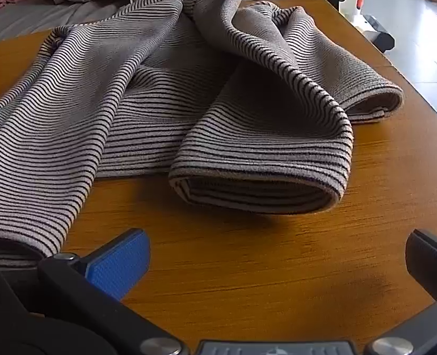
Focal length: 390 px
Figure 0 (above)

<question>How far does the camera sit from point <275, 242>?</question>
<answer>17.8 cm</answer>
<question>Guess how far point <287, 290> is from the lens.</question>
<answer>15.7 cm</answer>
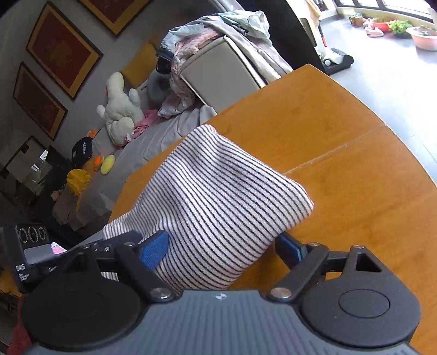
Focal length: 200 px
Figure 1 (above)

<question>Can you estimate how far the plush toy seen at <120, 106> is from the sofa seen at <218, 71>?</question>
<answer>103.9 cm</answer>
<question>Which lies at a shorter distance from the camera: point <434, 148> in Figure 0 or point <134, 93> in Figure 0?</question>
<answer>Point <434, 148> in Figure 0</answer>
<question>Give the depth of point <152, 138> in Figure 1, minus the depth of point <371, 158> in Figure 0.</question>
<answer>85.7 cm</answer>
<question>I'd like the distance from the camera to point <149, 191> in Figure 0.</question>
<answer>21.7 cm</answer>
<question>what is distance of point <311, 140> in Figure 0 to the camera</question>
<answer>17.7 cm</answer>
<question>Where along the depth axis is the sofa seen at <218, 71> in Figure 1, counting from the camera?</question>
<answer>69.1 cm</answer>
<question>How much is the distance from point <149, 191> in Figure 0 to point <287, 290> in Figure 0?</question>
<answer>9.8 cm</answer>
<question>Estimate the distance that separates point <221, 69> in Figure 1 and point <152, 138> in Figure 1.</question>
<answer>57.4 cm</answer>
